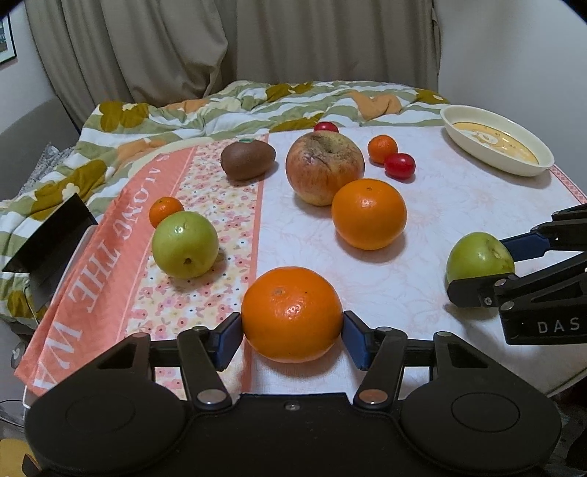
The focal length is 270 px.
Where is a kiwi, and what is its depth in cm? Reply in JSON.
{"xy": [248, 160], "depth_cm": 27.9}
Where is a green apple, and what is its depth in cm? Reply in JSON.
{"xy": [479, 257], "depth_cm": 14.5}
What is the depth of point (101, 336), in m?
0.179
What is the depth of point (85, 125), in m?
0.806
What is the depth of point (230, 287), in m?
0.206
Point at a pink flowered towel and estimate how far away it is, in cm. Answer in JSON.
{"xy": [206, 206], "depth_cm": 27.8}
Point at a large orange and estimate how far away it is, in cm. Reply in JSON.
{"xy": [292, 314], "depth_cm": 13.0}
